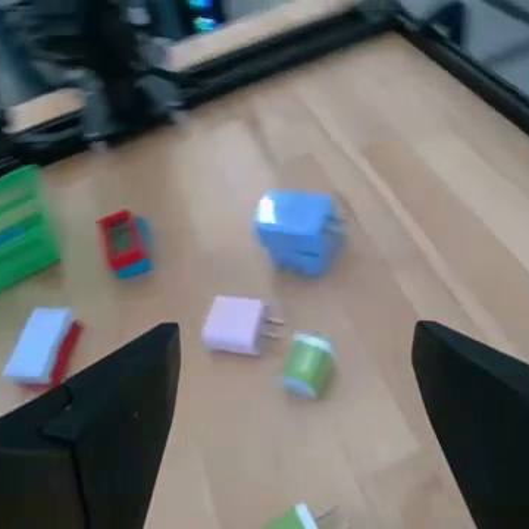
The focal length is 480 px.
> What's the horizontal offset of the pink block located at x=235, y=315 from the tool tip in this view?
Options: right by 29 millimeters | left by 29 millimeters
left by 29 millimeters
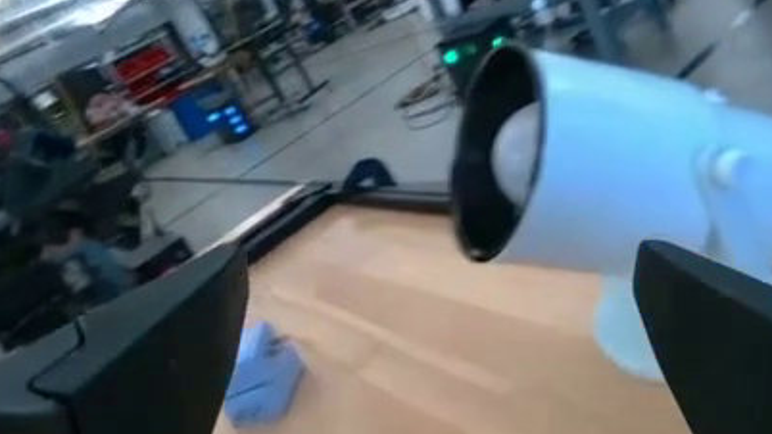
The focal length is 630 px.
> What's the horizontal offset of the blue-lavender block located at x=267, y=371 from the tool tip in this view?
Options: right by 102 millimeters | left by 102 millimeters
left by 102 millimeters
